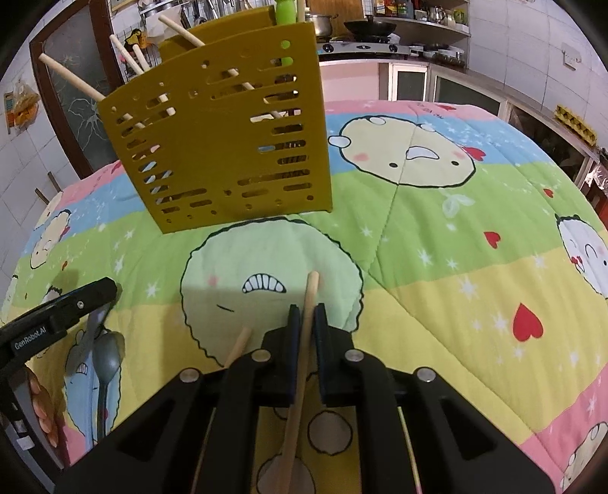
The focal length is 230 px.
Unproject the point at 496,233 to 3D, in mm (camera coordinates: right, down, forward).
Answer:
(139, -12, 127)

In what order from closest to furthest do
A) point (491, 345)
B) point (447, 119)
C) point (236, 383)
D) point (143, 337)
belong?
point (236, 383)
point (491, 345)
point (143, 337)
point (447, 119)

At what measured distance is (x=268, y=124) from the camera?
123 mm

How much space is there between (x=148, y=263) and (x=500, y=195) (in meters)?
0.304

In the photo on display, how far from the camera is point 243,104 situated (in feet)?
0.366

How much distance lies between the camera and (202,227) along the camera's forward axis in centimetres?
17.9

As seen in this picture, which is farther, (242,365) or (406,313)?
(406,313)

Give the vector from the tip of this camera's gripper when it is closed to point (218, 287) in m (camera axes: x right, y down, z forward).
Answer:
(-0.055, -0.013, 0.009)

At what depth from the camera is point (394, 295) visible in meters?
0.121

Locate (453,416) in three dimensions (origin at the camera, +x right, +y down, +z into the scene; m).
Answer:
(0.046, 0.052, 0.048)

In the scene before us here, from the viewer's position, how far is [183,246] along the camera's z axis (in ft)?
0.544

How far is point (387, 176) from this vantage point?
0.181m

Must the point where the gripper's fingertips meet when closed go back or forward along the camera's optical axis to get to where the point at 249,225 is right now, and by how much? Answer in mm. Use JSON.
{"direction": "forward", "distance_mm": 40}

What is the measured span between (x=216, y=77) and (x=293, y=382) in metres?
0.150

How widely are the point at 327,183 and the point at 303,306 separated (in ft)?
0.274

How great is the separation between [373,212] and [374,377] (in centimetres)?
11.9

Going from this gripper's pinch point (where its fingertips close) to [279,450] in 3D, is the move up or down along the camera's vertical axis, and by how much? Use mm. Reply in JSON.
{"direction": "down", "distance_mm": 59}

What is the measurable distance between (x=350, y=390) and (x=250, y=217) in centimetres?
14.1

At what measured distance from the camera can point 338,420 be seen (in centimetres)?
8.6

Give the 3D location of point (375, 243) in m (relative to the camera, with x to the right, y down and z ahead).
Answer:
(0.045, -0.004, 0.144)

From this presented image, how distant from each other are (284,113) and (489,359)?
0.594 ft

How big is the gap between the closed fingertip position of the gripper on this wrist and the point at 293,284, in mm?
19

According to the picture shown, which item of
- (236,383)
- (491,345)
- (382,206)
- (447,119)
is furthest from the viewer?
(447,119)

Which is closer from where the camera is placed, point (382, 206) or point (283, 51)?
point (283, 51)

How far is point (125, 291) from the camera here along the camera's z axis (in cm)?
14.5

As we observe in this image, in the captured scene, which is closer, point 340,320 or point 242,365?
point 242,365

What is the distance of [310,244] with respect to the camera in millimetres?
151
